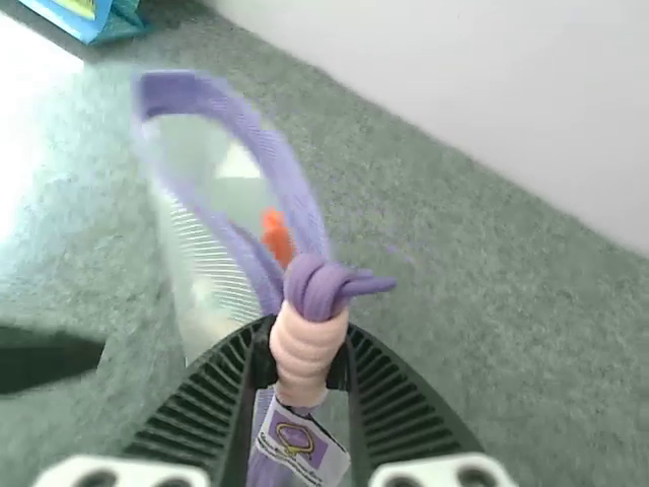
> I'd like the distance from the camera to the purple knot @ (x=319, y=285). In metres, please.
Roughly 0.10 metres.
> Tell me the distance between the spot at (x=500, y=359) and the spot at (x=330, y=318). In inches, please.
Around 12 inches, point to point.
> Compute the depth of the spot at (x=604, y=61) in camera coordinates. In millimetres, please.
Roughly 373 millimetres from the viewpoint.
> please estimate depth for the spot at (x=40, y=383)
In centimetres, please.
The camera is 21 centimetres from the spot at (x=40, y=383).
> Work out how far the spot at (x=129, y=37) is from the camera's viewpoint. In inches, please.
Roughly 20 inches from the viewpoint.
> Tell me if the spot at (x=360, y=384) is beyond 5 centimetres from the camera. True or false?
true
